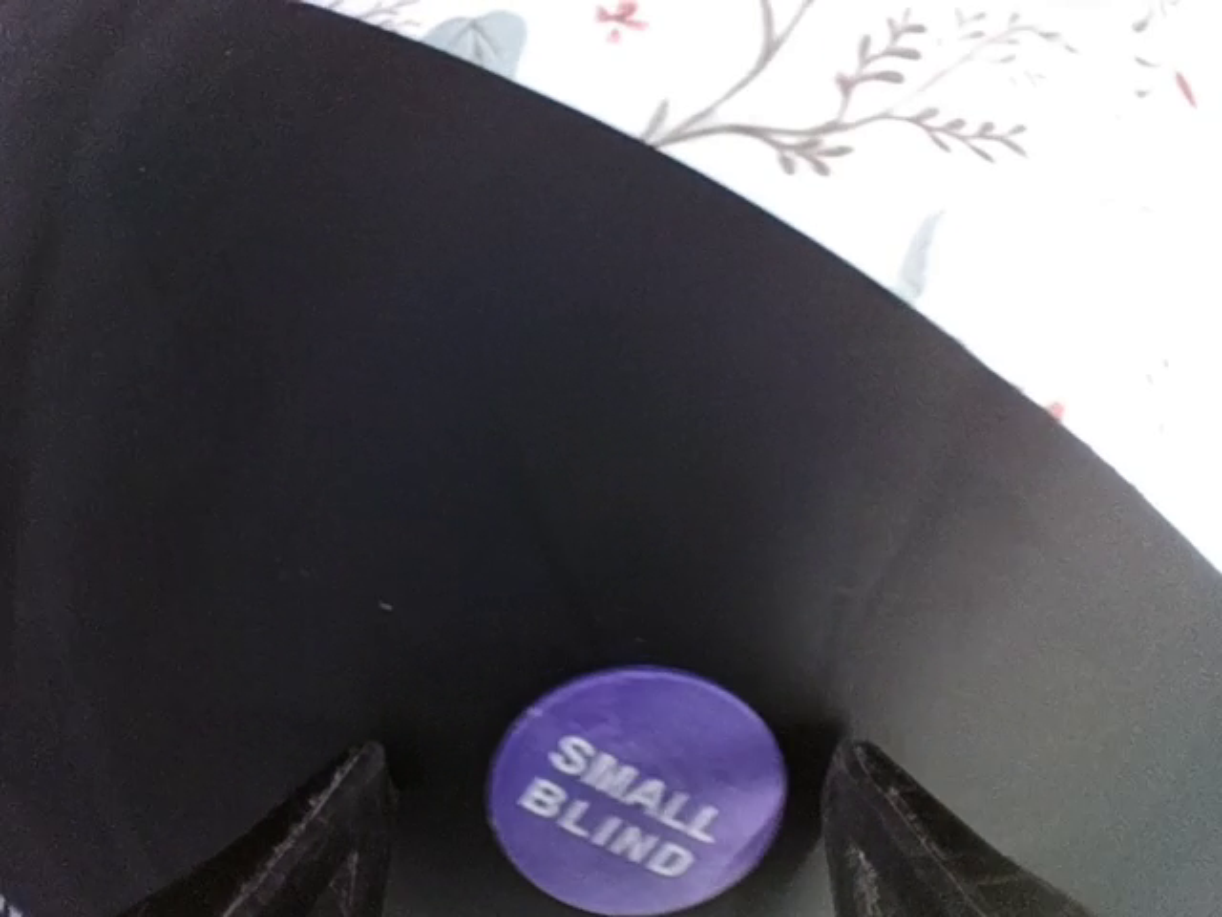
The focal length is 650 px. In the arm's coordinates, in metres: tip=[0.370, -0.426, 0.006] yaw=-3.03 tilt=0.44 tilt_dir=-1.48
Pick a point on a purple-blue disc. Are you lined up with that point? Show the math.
Purple-blue disc: pixel (638, 782)
Where the gripper would land: (607, 779)
Offset right in the image ≈ 0.005 m
Offset up in the image ≈ 0.001 m
Image right, in the arm's axes = (cos(yaw), sin(yaw)) = (cos(-3.03), sin(-3.03)) = (-0.994, -0.111)
Image up, in the arm's axes = (-sin(yaw), cos(yaw)) = (0.111, -0.994)
Move = offset right × image right + offset up × image up = 0.005 × (-0.994, -0.111) + 0.001 × (0.111, -0.994) = (-0.005, -0.002) m
Target = tip + move = (0.370, -0.426) + (-0.005, -0.002) = (0.365, -0.428) m
Length of the move = √((-0.005)² + (-0.002)²) = 0.005 m
Lined up (within 0.02 m)? 0.005 < 0.02, so yes
